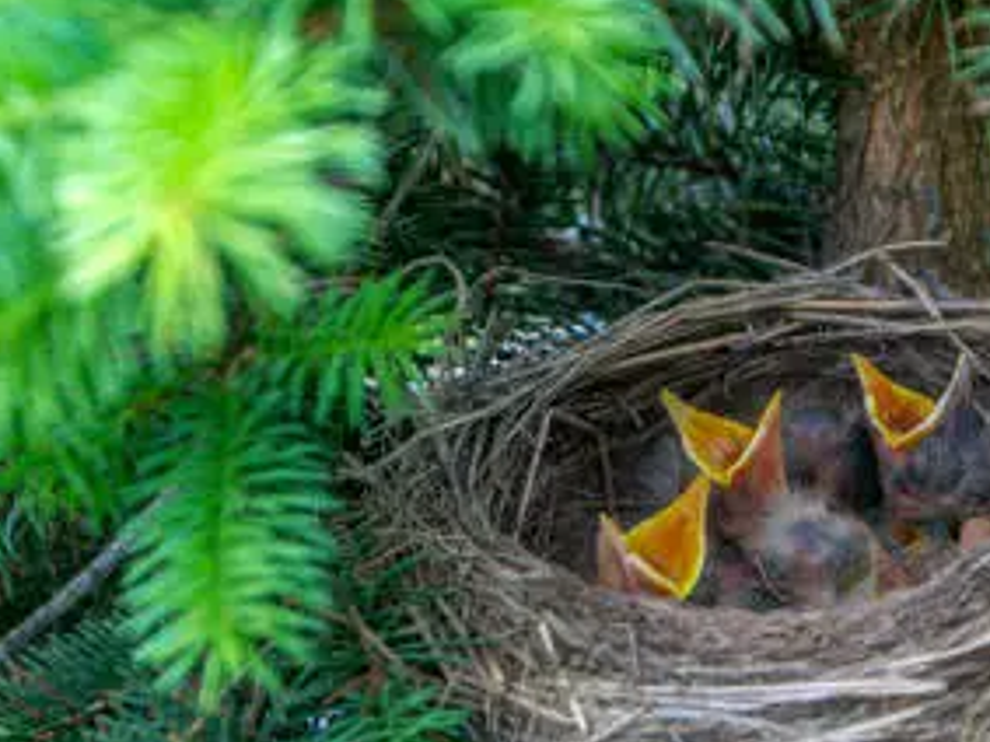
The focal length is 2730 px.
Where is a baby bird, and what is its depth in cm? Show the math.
Pixel: (781, 512)
Edges: (673, 393), (855, 596)
Span in pixels = √((855 - 673)² + (596 - 393)²) = 273 px
Actual span ≈ 4.6 cm
Distance = focal length × actual span / span in pixels = 2730 × 4.6 / 273 = 46.0 cm
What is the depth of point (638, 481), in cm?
47.4
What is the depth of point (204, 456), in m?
0.29
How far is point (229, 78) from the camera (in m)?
0.25
